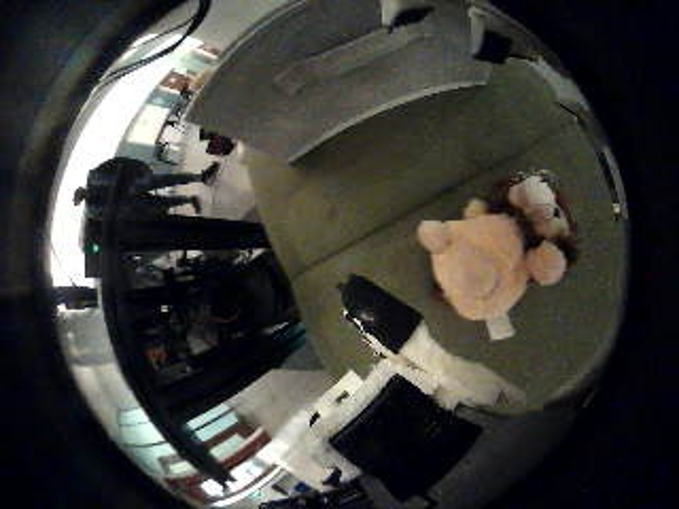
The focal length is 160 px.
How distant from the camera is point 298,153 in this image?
21.5cm

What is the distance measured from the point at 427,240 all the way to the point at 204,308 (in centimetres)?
64.7

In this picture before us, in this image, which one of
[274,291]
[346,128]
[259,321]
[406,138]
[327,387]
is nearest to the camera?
[406,138]

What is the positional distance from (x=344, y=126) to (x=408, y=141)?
0.09 m

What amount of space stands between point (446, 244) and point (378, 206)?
3.70 inches

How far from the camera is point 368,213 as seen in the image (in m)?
0.18

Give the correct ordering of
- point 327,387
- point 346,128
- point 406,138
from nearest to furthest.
point 406,138
point 346,128
point 327,387

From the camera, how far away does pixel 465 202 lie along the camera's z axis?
135 millimetres

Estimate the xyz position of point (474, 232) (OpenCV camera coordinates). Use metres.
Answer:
(0.098, -0.013, 0.090)

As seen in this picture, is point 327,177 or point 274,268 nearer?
point 327,177

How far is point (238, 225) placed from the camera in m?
0.29

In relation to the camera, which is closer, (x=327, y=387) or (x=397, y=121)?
(x=397, y=121)

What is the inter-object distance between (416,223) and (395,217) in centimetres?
2.5

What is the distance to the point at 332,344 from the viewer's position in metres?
0.22

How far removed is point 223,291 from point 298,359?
346 mm

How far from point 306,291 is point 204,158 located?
278.2cm

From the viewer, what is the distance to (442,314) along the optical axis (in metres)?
0.15

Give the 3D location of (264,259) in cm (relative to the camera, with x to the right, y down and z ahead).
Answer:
(-20.1, 2.7, 42.9)

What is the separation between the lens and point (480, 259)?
0.07 meters

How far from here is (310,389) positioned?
2.742 ft

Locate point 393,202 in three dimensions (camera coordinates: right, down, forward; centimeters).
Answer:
(6.5, -5.4, 17.1)

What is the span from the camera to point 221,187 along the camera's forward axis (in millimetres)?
1258

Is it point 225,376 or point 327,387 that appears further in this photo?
point 327,387
